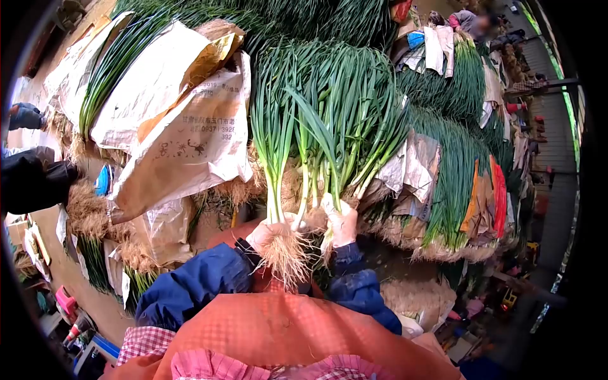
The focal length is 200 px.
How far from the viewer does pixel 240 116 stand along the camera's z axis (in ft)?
1.946

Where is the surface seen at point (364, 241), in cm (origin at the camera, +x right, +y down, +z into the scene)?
(50.8, 48.6, 139.0)

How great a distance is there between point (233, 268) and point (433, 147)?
1128mm

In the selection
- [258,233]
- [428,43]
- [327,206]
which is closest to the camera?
[258,233]

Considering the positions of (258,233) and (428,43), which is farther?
(428,43)

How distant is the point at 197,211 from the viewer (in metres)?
1.103

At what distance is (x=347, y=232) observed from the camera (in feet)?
1.246

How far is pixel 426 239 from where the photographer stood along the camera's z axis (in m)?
0.863

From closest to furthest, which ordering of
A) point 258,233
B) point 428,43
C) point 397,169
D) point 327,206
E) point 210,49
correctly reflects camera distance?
point 258,233 → point 327,206 → point 210,49 → point 397,169 → point 428,43

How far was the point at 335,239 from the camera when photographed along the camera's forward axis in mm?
389

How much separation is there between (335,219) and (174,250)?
114.2 centimetres

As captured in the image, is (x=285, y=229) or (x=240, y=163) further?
(x=240, y=163)

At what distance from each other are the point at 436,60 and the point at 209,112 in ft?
5.185

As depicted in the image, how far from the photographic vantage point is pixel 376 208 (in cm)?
83.9

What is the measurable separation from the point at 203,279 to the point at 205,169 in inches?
14.89

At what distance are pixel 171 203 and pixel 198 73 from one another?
0.832 m

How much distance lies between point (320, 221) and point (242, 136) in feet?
1.152

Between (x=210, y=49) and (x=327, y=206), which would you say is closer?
(x=327, y=206)

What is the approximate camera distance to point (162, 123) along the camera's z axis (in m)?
0.401

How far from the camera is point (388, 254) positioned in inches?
57.64

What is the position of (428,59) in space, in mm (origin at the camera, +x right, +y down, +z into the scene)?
(1004, -926, 1036)

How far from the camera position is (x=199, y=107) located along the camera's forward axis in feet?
1.587

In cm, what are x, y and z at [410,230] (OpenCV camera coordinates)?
(54.9, 25.4, 82.4)
